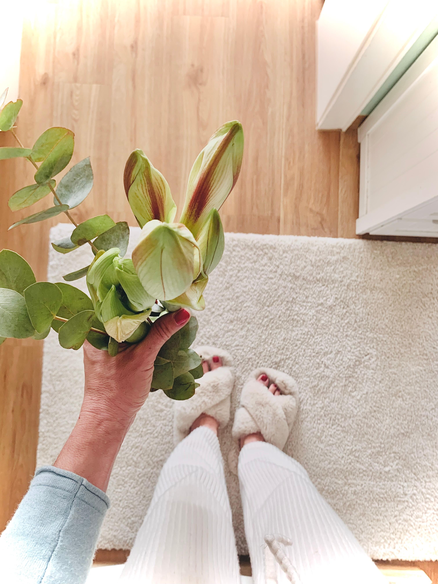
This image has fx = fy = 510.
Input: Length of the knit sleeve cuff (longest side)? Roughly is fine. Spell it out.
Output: Nine centimetres
